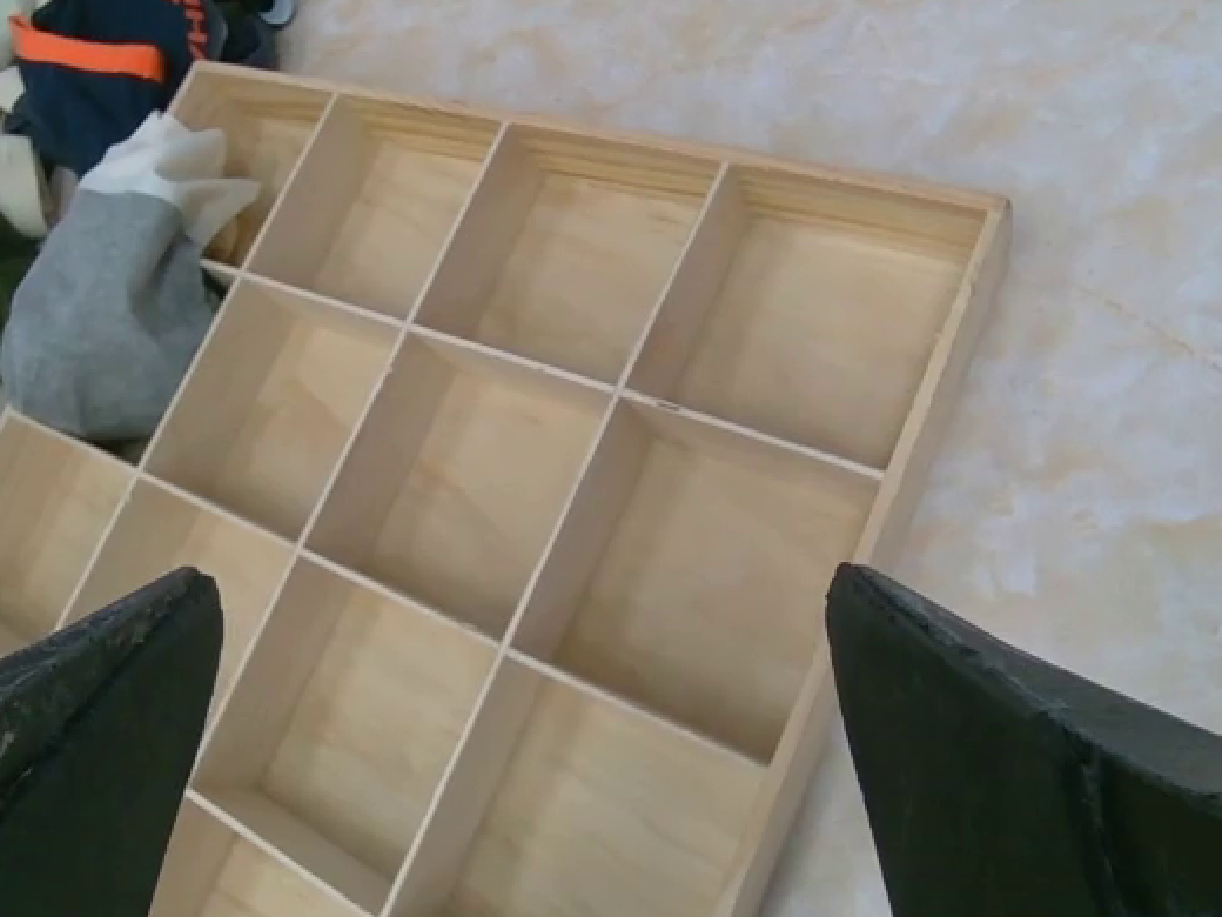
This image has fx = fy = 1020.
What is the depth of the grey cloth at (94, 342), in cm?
50.6
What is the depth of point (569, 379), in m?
0.417
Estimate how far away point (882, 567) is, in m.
0.372
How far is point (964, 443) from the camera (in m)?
0.392
